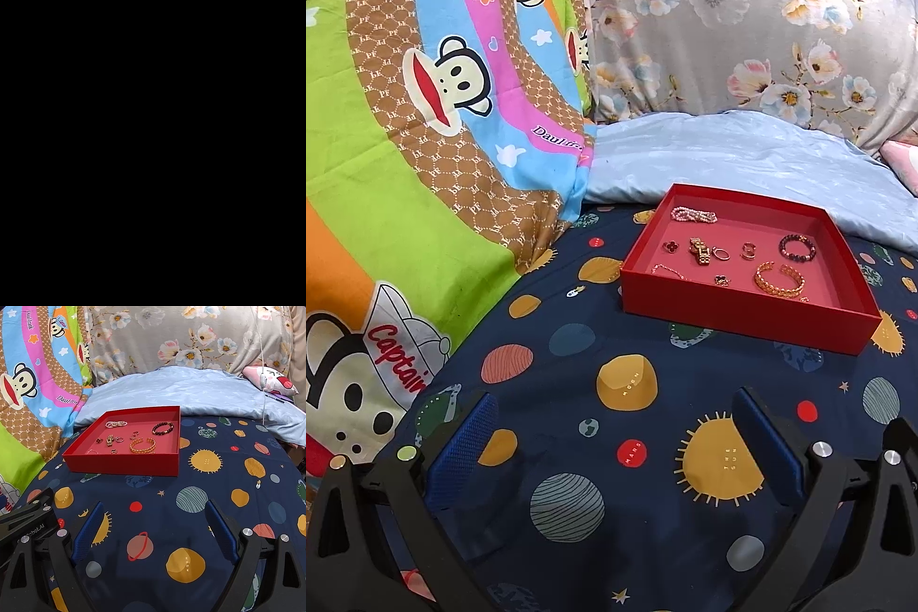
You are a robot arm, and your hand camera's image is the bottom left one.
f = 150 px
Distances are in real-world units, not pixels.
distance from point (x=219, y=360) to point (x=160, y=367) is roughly twenty inches
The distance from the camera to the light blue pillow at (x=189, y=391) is twenty-four inches.
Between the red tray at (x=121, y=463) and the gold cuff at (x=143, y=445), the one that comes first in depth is the red tray.
